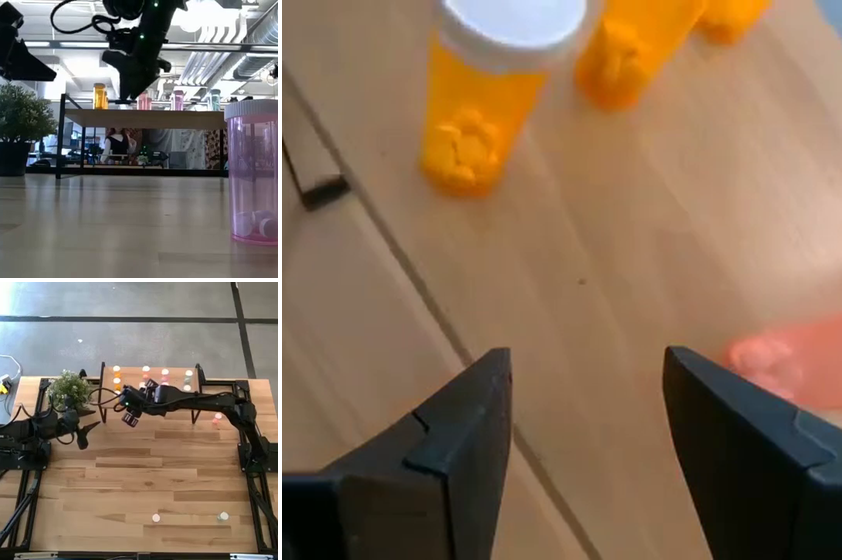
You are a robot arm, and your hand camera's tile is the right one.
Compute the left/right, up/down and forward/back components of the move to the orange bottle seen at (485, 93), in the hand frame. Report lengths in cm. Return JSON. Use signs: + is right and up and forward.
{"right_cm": -2.3, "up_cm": 5.5, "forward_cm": 0.9}
